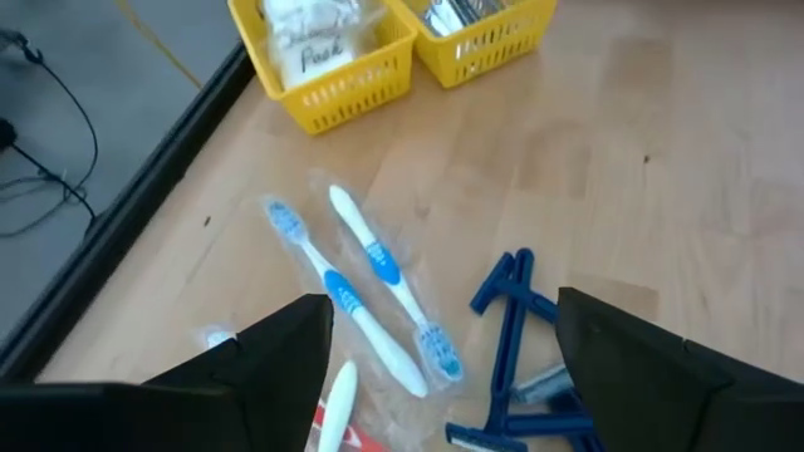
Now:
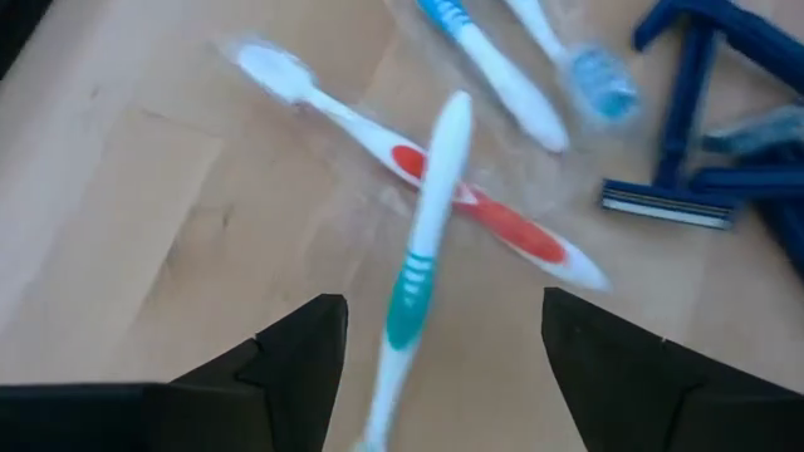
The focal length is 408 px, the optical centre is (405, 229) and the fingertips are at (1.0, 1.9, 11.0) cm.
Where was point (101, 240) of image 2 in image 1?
out of view
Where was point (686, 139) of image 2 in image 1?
[504, 389]
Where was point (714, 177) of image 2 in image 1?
[513, 425]
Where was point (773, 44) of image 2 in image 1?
[553, 317]
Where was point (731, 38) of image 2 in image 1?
[532, 310]
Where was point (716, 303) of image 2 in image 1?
out of view
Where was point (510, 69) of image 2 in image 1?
[386, 339]
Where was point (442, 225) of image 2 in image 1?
out of view
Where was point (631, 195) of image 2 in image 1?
[464, 436]
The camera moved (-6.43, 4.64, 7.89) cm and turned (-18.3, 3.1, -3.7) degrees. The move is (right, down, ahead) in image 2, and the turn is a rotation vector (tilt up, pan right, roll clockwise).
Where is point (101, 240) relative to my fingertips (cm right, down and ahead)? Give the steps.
Match in image 1: out of view, so can't triangulate
Depth ≈ 16.1 cm
Right of the camera ≈ -12.2 cm
Down from the camera ≈ 0.4 cm
From the fingertips = (right, down, depth) - fingertips = (-12.2, 0.4, 16.1) - (1.0, 1.9, 11.0) = (-13.2, -1.5, 5.1) cm
Between the fingers? no
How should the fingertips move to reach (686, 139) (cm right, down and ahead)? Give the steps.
Match in image 1: (504, 389)
Lens distortion: small
Corrected for the turn = (504, 389) rotated by (18.3, -3.1, 3.7) degrees = (469, 255)
Shift in x = 469 - 686 = -217 px
Pixels from centre = 469 - 405 = 64 px
Depth = (focal length × move right - pixels from centre × move ahead) / shift = (408 × (-6.43) - 64 × 7.89) / (-217) = (-2623.44 - 504.96) / (-217) = -3128.4 / (-217) = 14.4 cm
Right of the camera ≈ 10.1 cm
Down from the camera ≈ -3.2 cm
From the fingertips = (right, down, depth) - fingertips = (10.1, -3.2, 14.4) - (1.0, 1.9, 11.0) = (9.1, -5.1, 3.4) cm
Between the fingers? no
